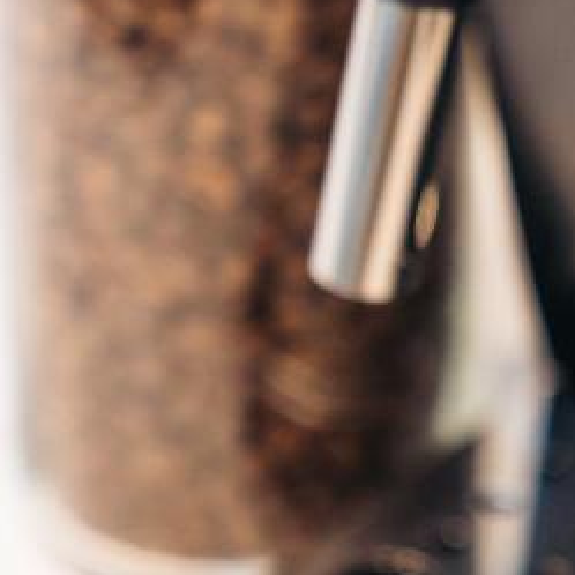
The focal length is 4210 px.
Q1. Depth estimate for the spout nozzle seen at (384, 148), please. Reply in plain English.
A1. Somewhere near 0.914 m.

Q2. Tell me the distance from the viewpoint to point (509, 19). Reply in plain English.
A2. 1.033 m.

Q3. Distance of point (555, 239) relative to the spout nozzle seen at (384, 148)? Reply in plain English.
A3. approx 0.149 m

